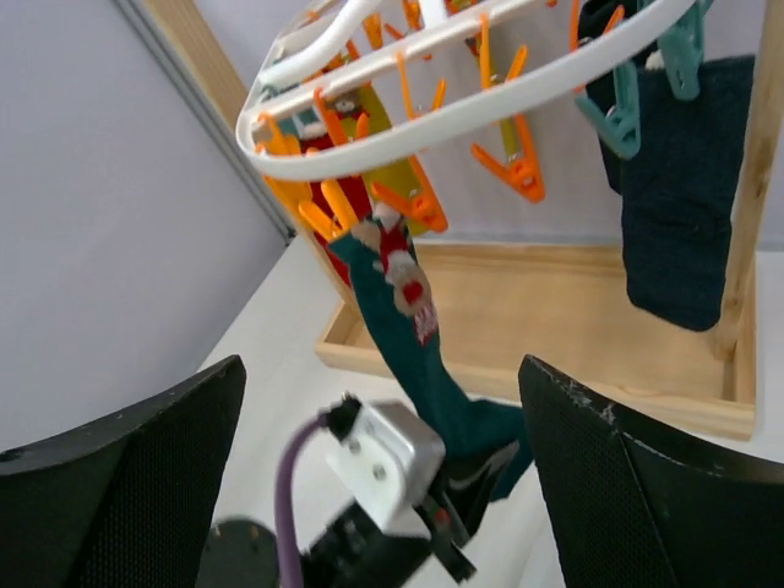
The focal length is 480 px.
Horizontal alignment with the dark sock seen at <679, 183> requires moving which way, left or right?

Right, as far as I can tell.

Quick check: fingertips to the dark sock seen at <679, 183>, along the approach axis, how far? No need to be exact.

Still 24 cm.

